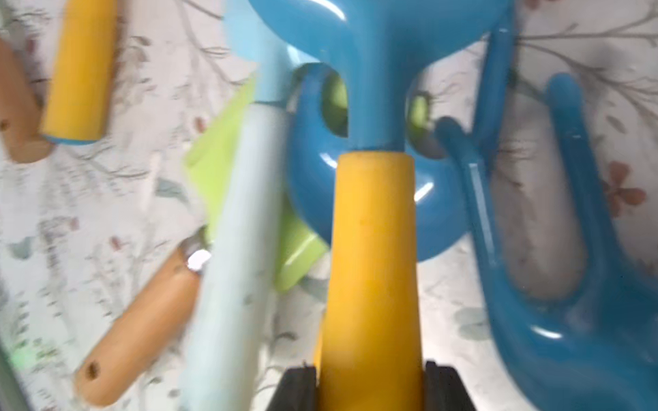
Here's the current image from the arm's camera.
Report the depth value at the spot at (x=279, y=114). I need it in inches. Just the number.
6.4

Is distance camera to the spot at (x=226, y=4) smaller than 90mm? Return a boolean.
False

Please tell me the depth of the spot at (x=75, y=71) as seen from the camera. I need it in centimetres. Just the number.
23.1

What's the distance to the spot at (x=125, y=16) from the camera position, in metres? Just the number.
0.243

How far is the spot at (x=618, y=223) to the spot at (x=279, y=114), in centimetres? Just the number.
11.3

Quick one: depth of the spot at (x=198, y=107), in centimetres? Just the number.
21.7

